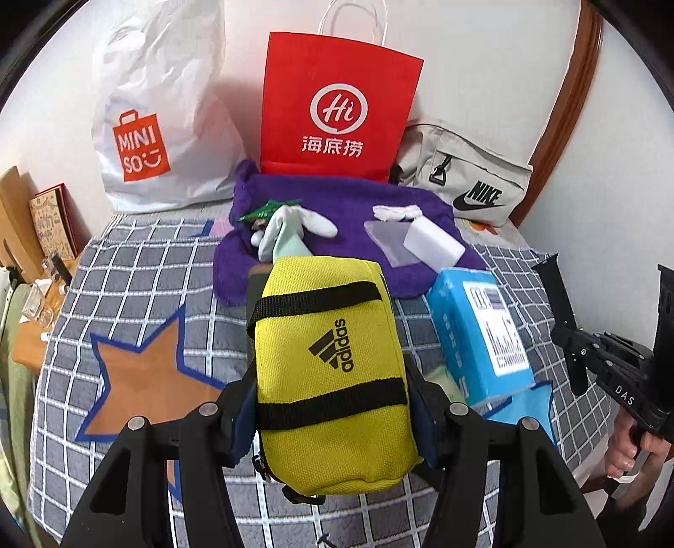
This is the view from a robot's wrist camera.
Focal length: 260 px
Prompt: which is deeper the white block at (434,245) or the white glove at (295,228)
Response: the white block

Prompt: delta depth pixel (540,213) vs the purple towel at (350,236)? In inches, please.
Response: 7.7 inches

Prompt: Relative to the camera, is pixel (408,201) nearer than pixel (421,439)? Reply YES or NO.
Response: NO

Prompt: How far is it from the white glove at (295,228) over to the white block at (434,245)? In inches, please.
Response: 7.2 inches

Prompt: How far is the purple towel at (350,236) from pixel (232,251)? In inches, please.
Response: 6.7 inches

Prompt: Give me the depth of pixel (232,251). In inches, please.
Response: 10.0 inches

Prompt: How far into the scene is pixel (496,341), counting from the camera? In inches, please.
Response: 8.9 inches

